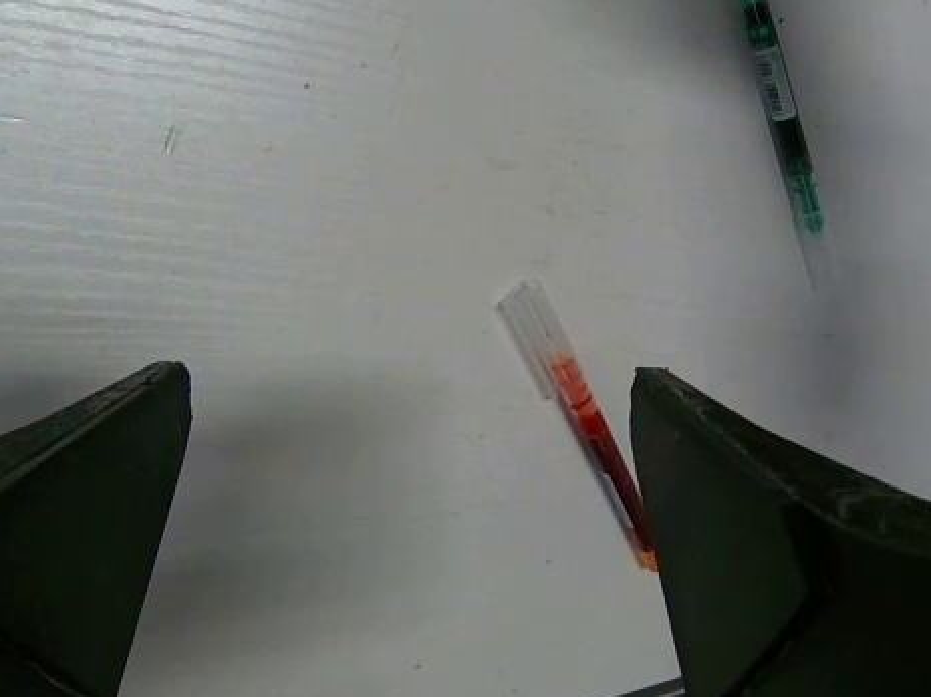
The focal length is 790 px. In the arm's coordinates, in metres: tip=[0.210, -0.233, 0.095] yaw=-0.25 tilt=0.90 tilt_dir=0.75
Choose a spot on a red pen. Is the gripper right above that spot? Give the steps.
Red pen: at (526, 315)
Spot straight below the gripper: (249, 313)
Gap right in the image: about 0.095 m
Gap up in the image: about -0.010 m
Image right, in the arm's axes = (cos(yaw), sin(yaw)) = (cos(-0.25), sin(-0.25)) = (0.969, -0.247)
Image up, in the arm's axes = (-sin(yaw), cos(yaw)) = (0.247, 0.969)
Move = gap right * image right + gap up * image up = 0.095 * (0.969, -0.247) + (-0.010) * (0.247, 0.969) = (0.090, -0.033) m
Goal = tip + move = (0.210, -0.233) + (0.090, -0.033) = (0.300, -0.266) m
Distance to move = sqrt(0.090^2 + (-0.033)^2) = 0.096 m
Lined up (within 0.02 m)? 0.096 >= 0.02, so no
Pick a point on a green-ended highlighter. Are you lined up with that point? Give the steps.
Green-ended highlighter: at (760, 25)
Spot straight below the gripper: (249, 313)
Gap right in the image: about 0.197 m
Gap up in the image: about 0.092 m
Image right, in the arm's axes = (cos(yaw), sin(yaw)) = (cos(-0.25), sin(-0.25)) = (0.969, -0.247)
Image up, in the arm's axes = (-sin(yaw), cos(yaw)) = (0.247, 0.969)
Move = gap right * image right + gap up * image up = 0.197 * (0.969, -0.247) + 0.092 * (0.247, 0.969) = (0.214, 0.040) m
Goal = tip + move = (0.210, -0.233) + (0.214, 0.040) = (0.424, -0.193) m
Distance to move = sqrt(0.214^2 + 0.040^2) = 0.218 m
Lined up (within 0.02 m)? 0.218 >= 0.02, so no
